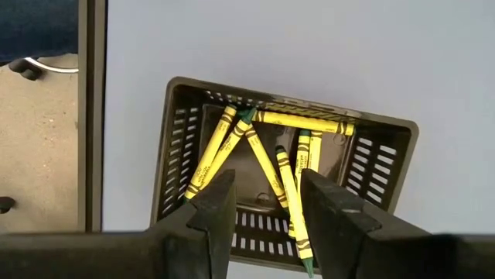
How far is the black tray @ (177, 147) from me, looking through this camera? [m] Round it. 0.17
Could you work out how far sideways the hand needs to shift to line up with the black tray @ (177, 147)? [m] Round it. 0.06 left
